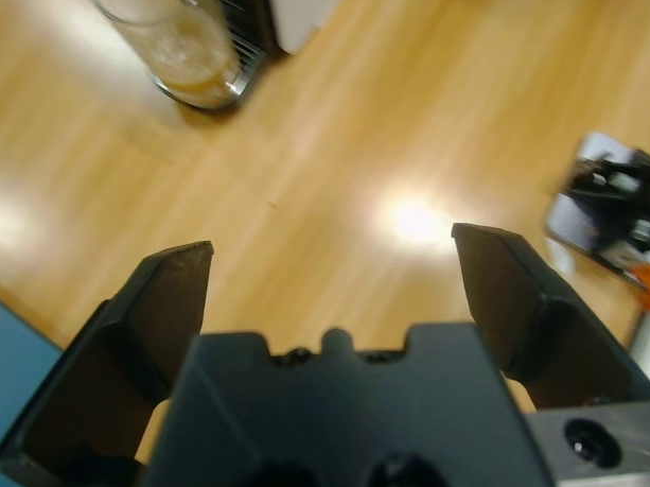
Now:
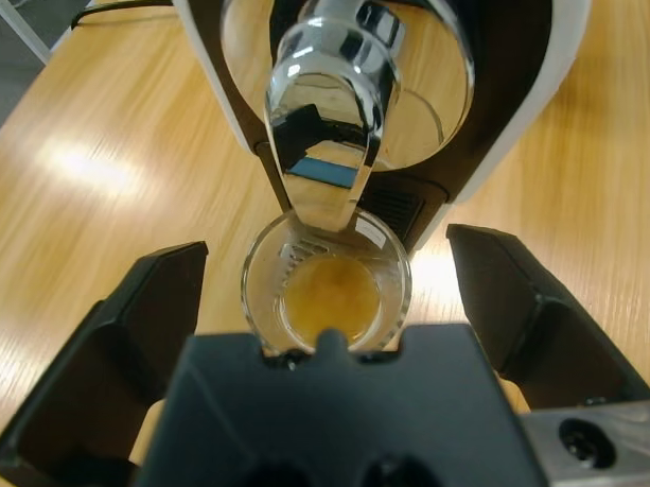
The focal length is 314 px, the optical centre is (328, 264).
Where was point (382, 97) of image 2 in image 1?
out of view
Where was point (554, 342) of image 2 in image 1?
on the gripper
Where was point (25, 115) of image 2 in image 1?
out of view
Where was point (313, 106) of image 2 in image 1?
out of view
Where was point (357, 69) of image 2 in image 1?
out of view
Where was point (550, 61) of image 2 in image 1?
out of view
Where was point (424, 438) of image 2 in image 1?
on the gripper
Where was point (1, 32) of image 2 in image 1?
out of view
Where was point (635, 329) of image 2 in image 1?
[440, 161]
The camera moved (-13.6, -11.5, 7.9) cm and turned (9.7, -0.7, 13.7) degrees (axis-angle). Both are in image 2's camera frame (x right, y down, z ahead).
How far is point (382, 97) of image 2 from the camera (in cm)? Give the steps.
Match in image 1: out of view, so can't triangulate
Depth: about 7.4 cm
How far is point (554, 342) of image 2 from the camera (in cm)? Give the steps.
Match in image 1: it moves with the camera, so can't triangulate
Depth: about 7.5 cm
